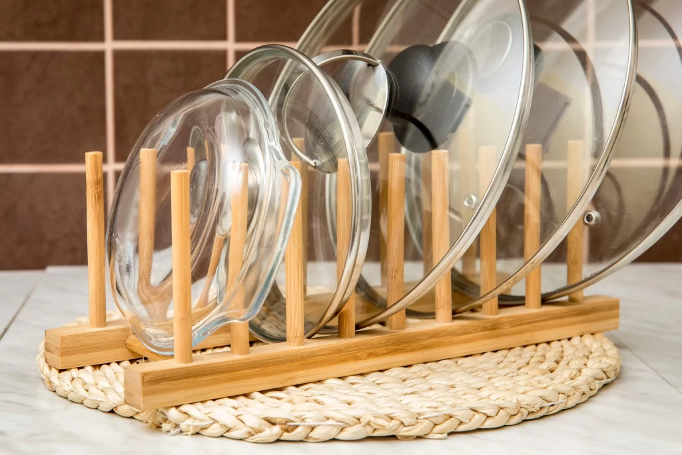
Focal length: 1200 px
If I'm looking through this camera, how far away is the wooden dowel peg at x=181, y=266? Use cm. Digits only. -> 67.7
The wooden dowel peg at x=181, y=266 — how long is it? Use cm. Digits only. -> 10.9
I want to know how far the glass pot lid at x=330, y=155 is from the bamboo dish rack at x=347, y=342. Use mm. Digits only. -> 118
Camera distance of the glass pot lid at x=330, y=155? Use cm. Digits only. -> 74.5
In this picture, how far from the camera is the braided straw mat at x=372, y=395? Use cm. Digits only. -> 72.2
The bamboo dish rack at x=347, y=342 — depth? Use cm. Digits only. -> 75.4
